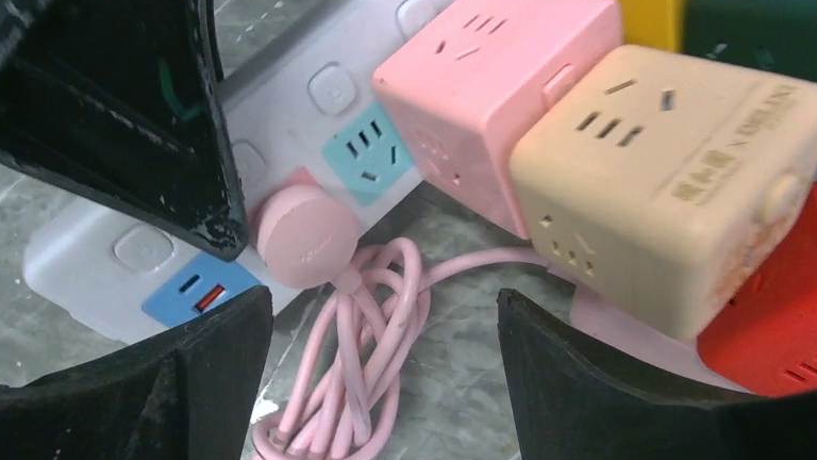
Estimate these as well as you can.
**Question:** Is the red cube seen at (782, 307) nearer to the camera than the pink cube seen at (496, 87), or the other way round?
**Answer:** the pink cube

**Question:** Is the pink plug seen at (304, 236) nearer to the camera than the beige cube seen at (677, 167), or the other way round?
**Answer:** the beige cube

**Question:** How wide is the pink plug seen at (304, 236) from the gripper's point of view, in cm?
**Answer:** around 3.7 cm

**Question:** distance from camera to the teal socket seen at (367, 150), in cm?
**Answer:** around 17.5 cm

